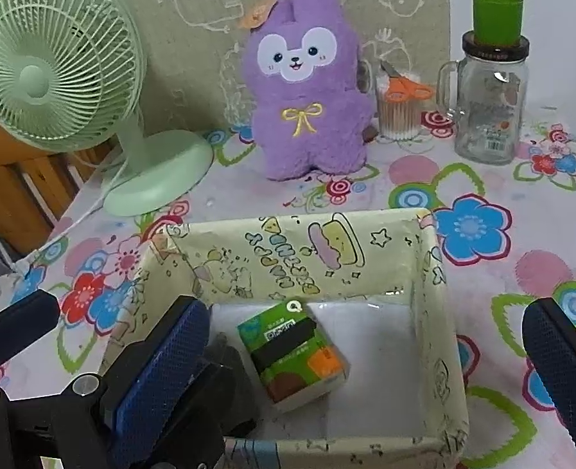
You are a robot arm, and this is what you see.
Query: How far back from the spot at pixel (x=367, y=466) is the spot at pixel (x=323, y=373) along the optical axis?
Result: 9.2 cm
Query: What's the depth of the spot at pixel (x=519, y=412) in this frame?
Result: 21.7 cm
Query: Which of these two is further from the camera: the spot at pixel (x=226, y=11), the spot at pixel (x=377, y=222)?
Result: The spot at pixel (x=226, y=11)
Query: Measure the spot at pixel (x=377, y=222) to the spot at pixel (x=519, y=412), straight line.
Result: 16.7 cm
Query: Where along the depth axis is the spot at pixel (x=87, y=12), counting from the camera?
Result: 28.0 cm
